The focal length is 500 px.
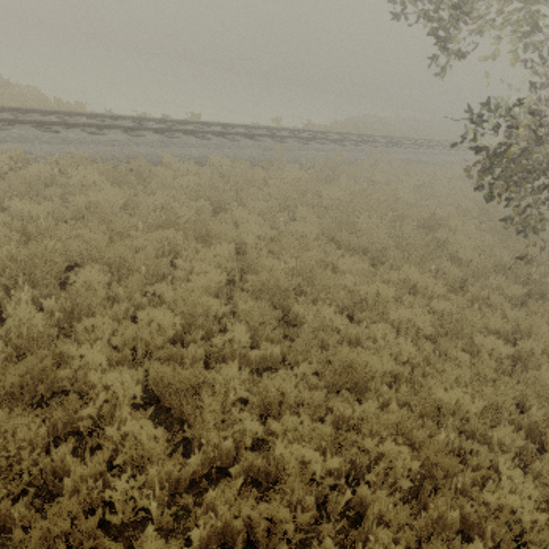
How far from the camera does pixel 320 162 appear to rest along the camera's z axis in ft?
62.1

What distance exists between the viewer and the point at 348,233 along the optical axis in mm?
10611

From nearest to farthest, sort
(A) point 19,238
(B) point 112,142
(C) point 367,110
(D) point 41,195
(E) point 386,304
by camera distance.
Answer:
(E) point 386,304 < (A) point 19,238 < (D) point 41,195 < (B) point 112,142 < (C) point 367,110

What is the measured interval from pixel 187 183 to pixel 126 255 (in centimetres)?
473

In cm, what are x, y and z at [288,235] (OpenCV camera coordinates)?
(35, -84, 1078)

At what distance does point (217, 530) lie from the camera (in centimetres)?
412

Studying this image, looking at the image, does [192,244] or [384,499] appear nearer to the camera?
[384,499]

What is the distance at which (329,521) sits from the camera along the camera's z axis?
15.0 feet

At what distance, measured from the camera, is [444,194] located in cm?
1812

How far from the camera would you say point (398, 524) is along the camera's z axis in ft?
14.3

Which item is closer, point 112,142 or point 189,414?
point 189,414

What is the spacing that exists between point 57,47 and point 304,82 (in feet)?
112

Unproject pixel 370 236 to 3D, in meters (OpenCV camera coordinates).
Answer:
(2.15, -0.83, 10.94)

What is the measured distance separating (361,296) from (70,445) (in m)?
5.09

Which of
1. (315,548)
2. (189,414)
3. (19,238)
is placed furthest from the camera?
(19,238)

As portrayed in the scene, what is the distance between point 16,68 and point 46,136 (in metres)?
25.0

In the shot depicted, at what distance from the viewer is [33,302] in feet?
23.6

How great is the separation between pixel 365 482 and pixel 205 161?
12.1 m

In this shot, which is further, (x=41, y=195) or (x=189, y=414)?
(x=41, y=195)

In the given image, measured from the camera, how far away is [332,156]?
62.5 ft
